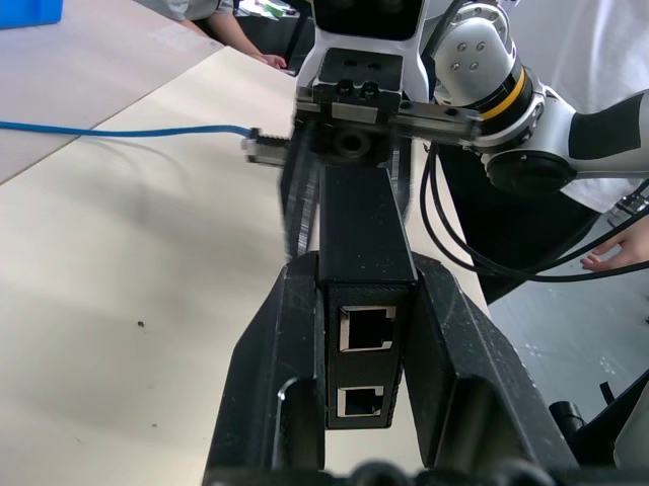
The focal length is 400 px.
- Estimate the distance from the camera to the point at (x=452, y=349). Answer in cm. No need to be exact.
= 6
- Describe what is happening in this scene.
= A gripper in the foreground holds a black rectangular block with two metal-lined sockets on its end, above a pale tabletop. Across from it is another robot arm, with a blue cable on the left of the table. Parts of people can be seen in the background.
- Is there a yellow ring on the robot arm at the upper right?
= Yes, there is a yellow ring around one of its joints.
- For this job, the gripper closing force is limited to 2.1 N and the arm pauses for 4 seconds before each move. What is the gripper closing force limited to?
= The gripper closing force is limited to 2.1 N.
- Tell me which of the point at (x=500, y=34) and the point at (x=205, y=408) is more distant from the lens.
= point at (x=500, y=34)
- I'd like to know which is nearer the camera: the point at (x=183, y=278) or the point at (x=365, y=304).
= point at (x=365, y=304)
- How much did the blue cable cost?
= The photo doesn't show what the blue cable cost, so I can't tell.
